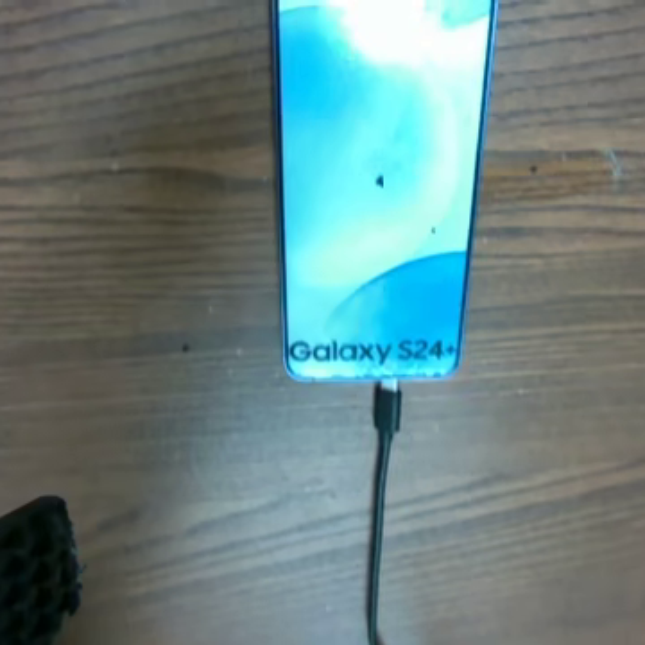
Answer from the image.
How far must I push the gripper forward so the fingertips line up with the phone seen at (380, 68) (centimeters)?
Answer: 14.9 cm
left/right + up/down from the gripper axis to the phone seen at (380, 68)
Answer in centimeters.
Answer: right: 0.9 cm / up: 6.3 cm
